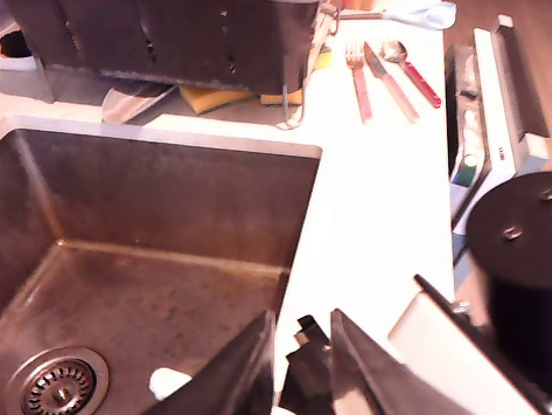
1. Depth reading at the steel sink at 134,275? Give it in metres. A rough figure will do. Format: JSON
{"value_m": 0.73}
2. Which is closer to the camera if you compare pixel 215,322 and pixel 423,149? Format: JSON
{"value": "pixel 423,149"}
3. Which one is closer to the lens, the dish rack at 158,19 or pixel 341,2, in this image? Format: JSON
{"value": "dish rack at 158,19"}
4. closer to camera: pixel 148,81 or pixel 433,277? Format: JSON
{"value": "pixel 433,277"}
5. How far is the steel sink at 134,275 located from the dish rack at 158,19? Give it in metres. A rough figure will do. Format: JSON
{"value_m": 0.35}
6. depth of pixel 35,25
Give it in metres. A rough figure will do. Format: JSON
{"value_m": 0.59}
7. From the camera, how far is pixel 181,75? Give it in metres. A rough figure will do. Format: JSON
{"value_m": 0.60}
